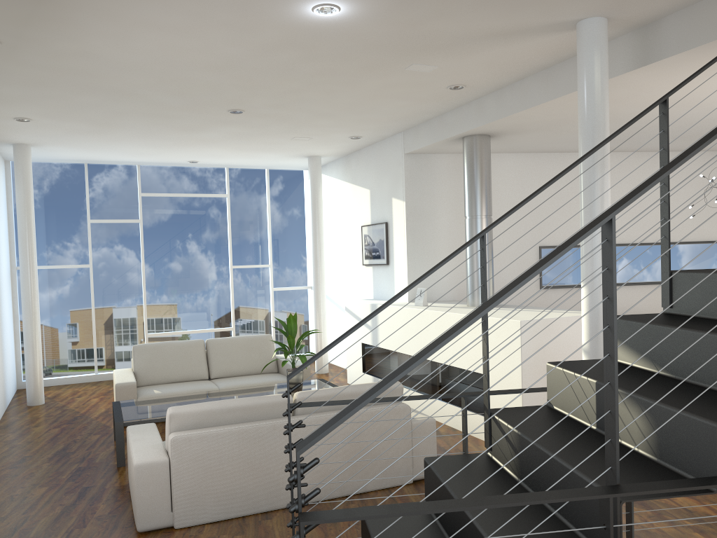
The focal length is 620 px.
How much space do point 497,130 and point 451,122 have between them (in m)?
0.39

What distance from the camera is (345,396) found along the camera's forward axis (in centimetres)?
332

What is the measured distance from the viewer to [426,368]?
4897 millimetres

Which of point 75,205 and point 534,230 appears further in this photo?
point 75,205

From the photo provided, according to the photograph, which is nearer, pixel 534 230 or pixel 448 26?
pixel 448 26

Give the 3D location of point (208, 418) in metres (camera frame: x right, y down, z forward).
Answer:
(-0.74, 0.65, 3.05)

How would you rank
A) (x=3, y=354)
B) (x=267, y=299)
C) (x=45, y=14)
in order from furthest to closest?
(x=267, y=299) → (x=3, y=354) → (x=45, y=14)

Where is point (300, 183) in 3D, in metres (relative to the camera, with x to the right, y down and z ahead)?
(-0.73, -1.29, 7.86)

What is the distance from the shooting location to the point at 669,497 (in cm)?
146

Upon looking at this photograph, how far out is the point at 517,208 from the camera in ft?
7.51

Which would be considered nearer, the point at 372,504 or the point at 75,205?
the point at 372,504

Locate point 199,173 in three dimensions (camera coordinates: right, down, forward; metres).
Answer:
(-1.88, -1.32, 7.34)

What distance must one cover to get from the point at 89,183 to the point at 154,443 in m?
4.59

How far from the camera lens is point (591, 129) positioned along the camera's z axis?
3092 millimetres

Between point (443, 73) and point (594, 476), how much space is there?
294 centimetres

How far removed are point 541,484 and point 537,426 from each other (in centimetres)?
26

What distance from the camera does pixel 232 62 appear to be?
3.57 m

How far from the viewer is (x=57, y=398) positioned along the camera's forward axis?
6.05 metres

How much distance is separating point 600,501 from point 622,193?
5.15 metres

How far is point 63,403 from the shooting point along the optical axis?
5.81 m

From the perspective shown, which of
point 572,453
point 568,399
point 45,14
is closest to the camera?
point 572,453

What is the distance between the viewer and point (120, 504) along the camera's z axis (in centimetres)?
327

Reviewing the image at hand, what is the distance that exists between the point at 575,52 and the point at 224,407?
2787 millimetres
